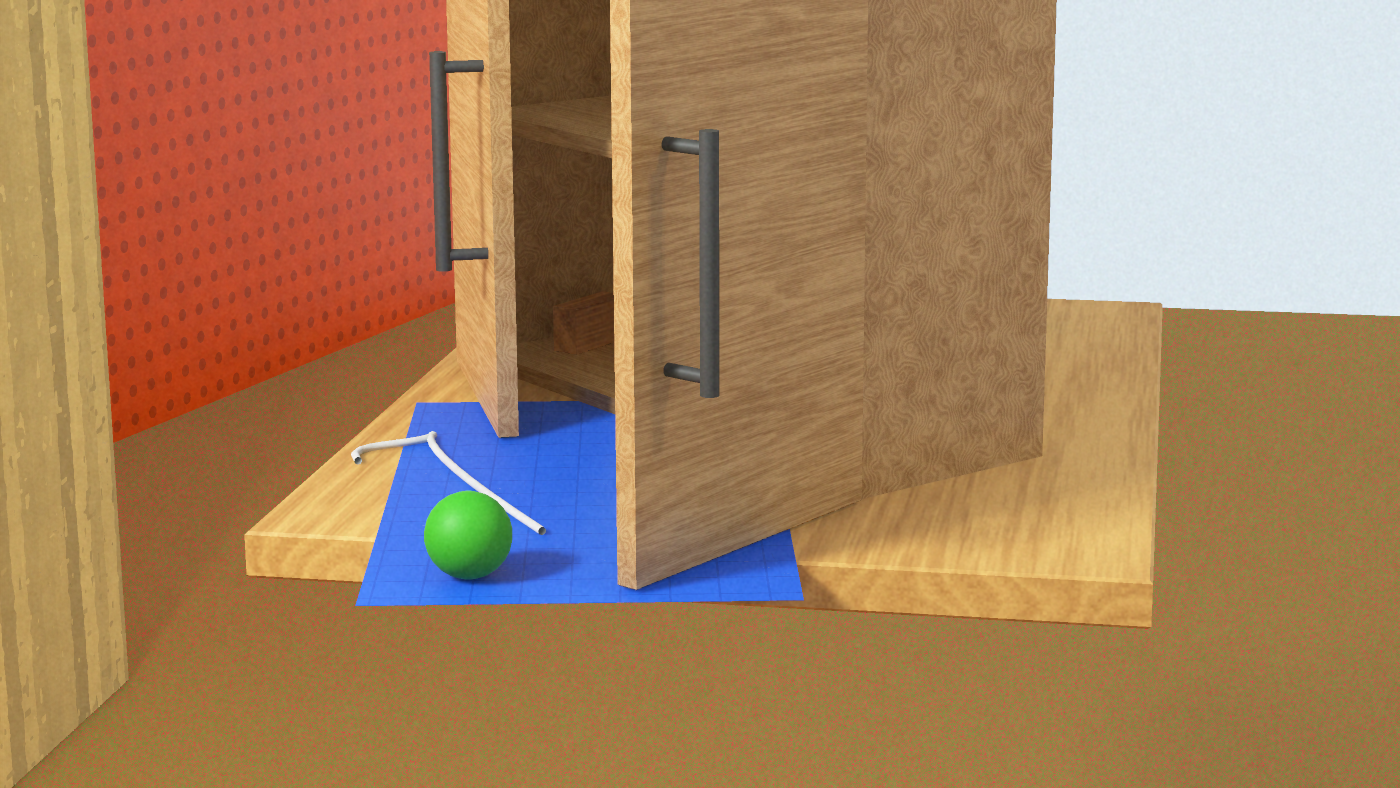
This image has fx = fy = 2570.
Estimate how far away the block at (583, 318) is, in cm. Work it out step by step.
Physical size ≈ 4.1 cm
Endpoints: (583, 297), (583, 352)
Apparent size = 352 - 297 = 55 px
Depth = focal length × physical size / apparent size = 2570 × 4.1 / 55 = 191.6 cm
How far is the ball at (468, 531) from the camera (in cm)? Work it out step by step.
Physical size ≈ 5.0 cm
Endpoints: (468, 491), (468, 579)
Apparent size = 579 - 491 = 88 px
Depth = focal length × physical size / apparent size = 2570 × 5.0 / 88 = 146.0 cm
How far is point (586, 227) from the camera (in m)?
1.981
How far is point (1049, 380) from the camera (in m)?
1.897
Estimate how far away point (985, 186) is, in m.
1.623
